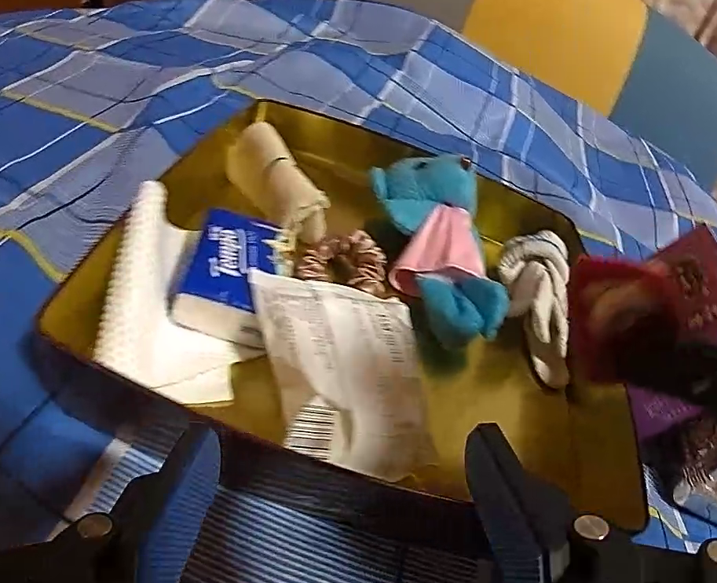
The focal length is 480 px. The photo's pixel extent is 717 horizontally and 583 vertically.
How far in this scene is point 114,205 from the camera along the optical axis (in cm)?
28.6

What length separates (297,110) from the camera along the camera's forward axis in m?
0.361

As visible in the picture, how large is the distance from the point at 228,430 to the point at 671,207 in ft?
2.697

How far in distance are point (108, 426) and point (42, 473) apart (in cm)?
3.7

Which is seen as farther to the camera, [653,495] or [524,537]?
[653,495]

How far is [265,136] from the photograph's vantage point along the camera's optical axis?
0.319m

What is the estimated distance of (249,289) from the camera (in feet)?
0.755

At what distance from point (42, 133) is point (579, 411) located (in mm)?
453

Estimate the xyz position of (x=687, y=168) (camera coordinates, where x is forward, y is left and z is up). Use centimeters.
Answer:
(96.4, -81.3, 30.5)

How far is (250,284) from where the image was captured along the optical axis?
0.232 metres

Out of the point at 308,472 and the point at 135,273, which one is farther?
the point at 135,273

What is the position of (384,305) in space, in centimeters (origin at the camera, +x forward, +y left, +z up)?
(25.1, -1.3, -0.7)

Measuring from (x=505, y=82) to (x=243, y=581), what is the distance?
785mm

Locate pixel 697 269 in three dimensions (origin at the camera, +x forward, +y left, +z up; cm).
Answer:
(25.3, -21.6, 1.5)

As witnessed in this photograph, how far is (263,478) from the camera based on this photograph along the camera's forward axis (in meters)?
0.172

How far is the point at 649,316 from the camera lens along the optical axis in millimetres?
152

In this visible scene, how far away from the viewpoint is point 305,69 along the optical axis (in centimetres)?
54.8

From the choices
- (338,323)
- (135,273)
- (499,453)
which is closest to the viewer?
(499,453)

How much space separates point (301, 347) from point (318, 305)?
0.029 m

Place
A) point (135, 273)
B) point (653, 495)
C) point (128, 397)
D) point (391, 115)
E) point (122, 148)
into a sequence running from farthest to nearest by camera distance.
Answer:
point (391, 115) → point (122, 148) → point (653, 495) → point (135, 273) → point (128, 397)

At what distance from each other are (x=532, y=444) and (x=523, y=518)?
197 mm

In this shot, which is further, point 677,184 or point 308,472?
point 677,184

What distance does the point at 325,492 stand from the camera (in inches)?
6.63
